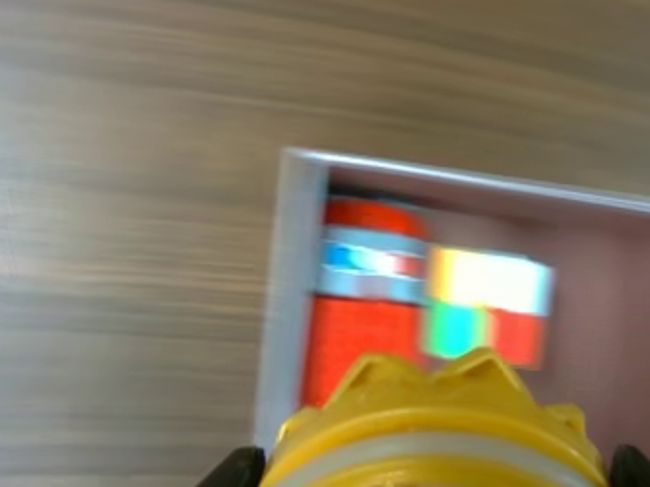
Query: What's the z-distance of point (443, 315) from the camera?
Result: 10.4 inches.
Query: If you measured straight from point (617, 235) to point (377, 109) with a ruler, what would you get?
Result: 5.7 inches.
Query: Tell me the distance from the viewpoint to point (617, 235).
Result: 12.6 inches.
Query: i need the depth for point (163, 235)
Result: 12.5 inches.
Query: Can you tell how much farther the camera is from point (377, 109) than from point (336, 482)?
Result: 10.1 inches.
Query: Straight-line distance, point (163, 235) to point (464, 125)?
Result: 6.4 inches.
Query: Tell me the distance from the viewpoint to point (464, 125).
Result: 13.1 inches.
